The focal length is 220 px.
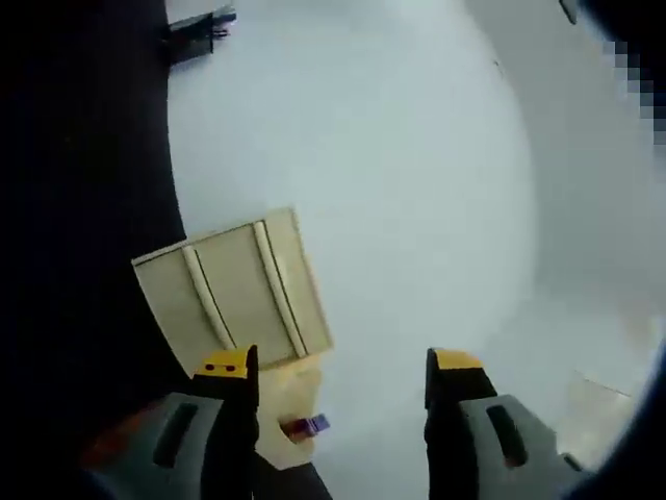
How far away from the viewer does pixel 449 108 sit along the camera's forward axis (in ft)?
1.66

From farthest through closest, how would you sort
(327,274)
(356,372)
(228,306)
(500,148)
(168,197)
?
(500,148) → (356,372) → (327,274) → (168,197) → (228,306)

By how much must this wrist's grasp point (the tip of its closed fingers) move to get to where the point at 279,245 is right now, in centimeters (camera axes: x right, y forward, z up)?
(-4.2, 4.3, 5.4)

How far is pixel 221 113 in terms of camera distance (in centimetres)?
29.2

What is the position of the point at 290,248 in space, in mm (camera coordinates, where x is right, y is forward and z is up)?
(-36, 172, 1)

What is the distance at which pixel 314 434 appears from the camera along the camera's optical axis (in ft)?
0.80

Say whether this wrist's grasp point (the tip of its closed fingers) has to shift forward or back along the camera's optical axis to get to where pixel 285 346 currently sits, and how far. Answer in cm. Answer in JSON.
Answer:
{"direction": "forward", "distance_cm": 5.6}

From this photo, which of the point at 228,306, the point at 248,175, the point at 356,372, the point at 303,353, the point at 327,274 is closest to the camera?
the point at 228,306

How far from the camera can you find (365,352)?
485mm

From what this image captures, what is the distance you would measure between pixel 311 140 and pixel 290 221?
26.6cm

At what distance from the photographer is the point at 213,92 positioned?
0.906 feet

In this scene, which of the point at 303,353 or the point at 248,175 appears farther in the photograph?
the point at 248,175

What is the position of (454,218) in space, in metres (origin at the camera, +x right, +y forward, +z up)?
(0.329, 0.549, 0.089)

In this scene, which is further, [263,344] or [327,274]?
[327,274]

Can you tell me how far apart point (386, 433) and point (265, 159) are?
0.83 meters

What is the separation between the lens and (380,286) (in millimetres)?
470

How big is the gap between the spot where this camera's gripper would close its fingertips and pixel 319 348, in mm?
82

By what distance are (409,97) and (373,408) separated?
0.88 metres

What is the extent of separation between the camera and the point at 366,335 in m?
0.48

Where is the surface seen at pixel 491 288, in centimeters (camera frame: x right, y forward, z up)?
(61.5, 70.6, -14.9)

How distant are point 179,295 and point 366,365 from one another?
0.48m

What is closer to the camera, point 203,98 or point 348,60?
point 203,98

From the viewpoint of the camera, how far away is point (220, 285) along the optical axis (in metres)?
0.15

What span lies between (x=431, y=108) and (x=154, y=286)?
0.68 metres

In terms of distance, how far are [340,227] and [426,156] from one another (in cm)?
29.4

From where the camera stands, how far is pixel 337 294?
43.1cm

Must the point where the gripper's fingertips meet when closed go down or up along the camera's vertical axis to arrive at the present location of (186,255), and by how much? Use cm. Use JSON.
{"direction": "up", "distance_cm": 4.6}
